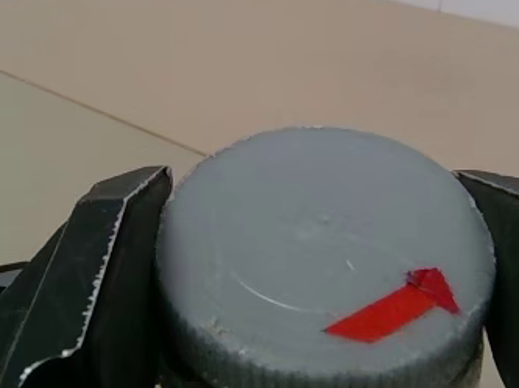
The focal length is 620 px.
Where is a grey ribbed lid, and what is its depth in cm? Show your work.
Location: (296, 226)
Endpoints: (159, 274), (493, 274)
Apparent span = 493 − 159 = 334 px
Real span ≈ 4.2 cm
Distance from the camera = focal length × real span / apparent span = 620 × 4.2 / 334 = 7.8 cm
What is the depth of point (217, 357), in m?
0.069
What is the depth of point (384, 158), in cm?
9.2
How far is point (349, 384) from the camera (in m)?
0.066
